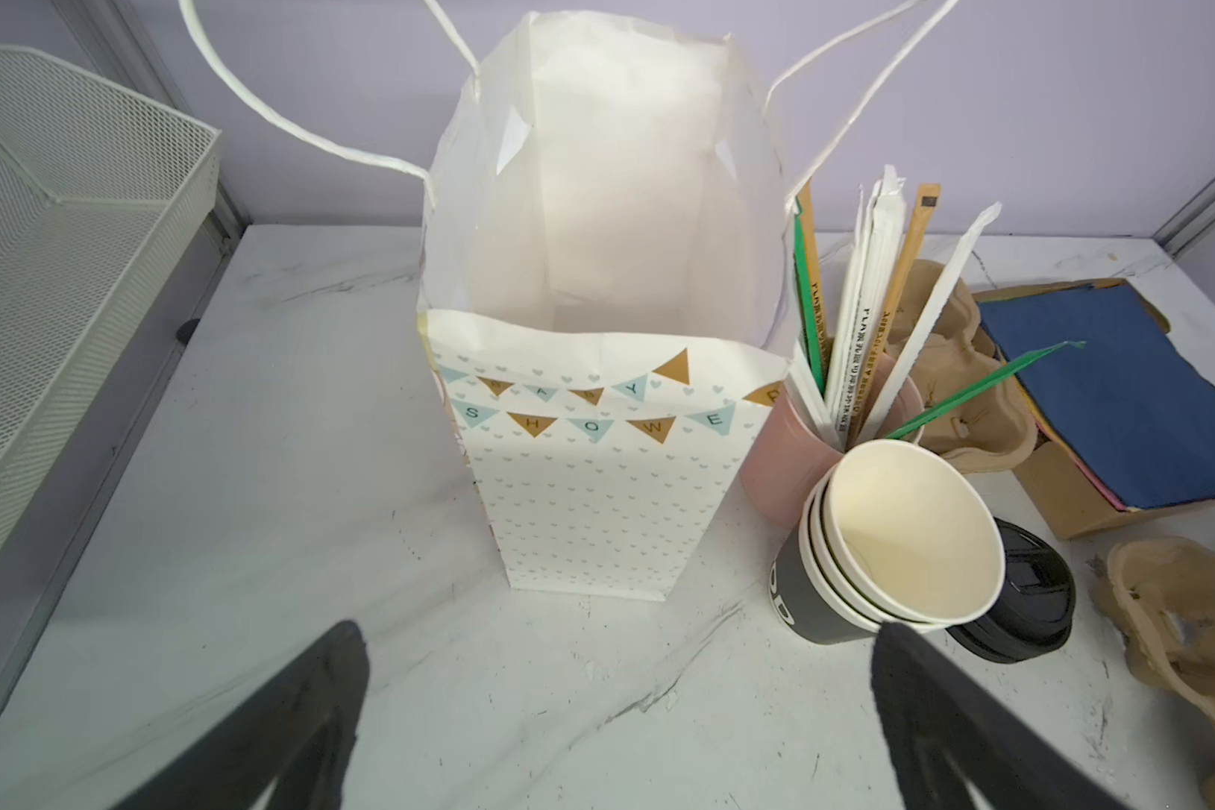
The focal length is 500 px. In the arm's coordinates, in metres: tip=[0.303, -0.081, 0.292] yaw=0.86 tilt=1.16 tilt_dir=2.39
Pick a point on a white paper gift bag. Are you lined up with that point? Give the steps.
White paper gift bag: pixel (576, 436)
Spot straight below the gripper: (587, 761)
Gap right in the image ≈ -0.014 m
Gap up in the image ≈ 0.079 m
Image right, in the arm's axes = (cos(yaw), sin(yaw)) = (cos(0.86), sin(0.86)) = (0.652, 0.758)
Image up, in the arm's axes = (-sin(yaw), cos(yaw)) = (-0.758, 0.652)
Move = gap right · image right + gap up · image up = -0.014 · (0.652, 0.758) + 0.079 · (-0.758, 0.652) = (-0.069, 0.041) m
Goal = tip + move = (0.303, -0.081) + (-0.069, 0.041) = (0.234, -0.040) m
Distance to move = √((-0.069)² + 0.041²) = 0.080 m
Lined up (within 0.02 m)? 0.080 ≥ 0.02, so no
